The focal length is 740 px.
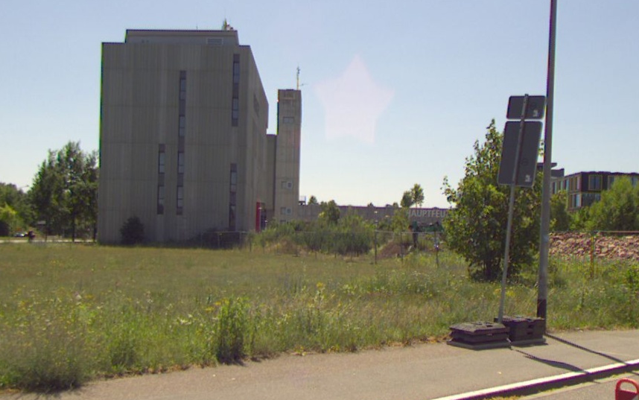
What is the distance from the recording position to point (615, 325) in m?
14.0

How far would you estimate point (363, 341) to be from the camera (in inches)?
380

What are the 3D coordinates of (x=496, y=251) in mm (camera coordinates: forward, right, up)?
(24342, 5772, -1641)

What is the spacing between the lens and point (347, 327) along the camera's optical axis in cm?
970

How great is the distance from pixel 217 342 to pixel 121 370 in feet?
4.85

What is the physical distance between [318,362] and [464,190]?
17176 millimetres

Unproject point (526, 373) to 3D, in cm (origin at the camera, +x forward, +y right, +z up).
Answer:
(826, 232, -188)

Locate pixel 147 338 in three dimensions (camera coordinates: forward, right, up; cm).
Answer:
(804, -190, -147)

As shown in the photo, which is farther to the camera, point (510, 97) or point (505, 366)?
point (510, 97)

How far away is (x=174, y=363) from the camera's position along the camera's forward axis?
7.67 metres

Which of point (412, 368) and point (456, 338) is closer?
point (412, 368)

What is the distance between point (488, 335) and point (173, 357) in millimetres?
4591

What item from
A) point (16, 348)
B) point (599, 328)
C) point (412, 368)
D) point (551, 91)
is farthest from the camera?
point (599, 328)

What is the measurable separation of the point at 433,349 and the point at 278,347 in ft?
6.95

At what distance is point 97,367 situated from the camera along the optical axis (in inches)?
280

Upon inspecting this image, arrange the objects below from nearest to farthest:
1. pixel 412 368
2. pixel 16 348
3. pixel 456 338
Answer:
pixel 16 348 → pixel 412 368 → pixel 456 338

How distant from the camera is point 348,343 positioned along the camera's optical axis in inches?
370

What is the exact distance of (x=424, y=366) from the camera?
27.3 ft

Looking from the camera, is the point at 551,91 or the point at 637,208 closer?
the point at 551,91

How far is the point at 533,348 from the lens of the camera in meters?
10.2

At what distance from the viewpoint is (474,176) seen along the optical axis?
79.5 ft

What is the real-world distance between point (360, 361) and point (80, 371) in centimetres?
323

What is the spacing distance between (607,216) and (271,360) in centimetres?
7769
